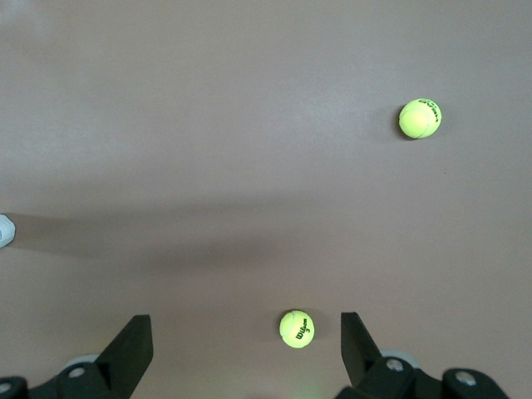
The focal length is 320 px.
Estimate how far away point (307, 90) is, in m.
0.597
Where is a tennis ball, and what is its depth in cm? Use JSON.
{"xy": [297, 328], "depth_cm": 61.7}
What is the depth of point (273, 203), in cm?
63.6
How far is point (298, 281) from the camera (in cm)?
65.8
